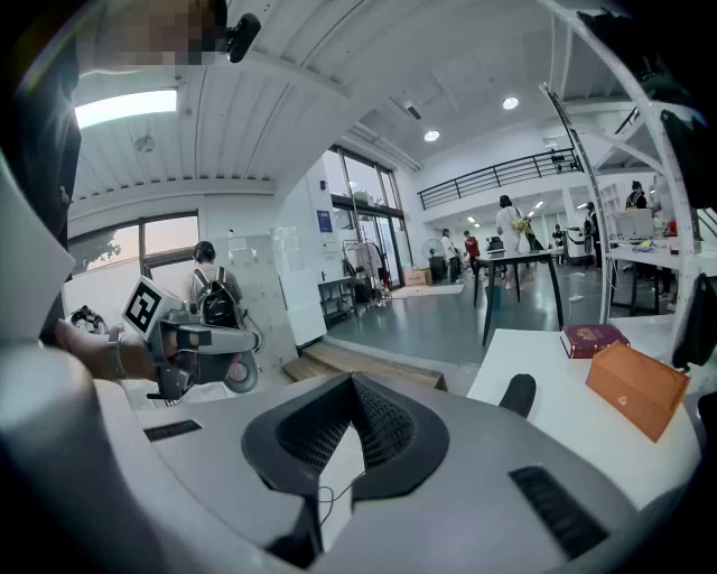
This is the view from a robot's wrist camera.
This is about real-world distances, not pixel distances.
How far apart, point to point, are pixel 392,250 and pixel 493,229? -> roughly 334 centimetres
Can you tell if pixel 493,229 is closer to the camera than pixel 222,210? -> No
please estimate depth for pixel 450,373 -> Depth: 115 centimetres.
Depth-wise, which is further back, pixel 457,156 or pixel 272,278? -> Pixel 457,156.
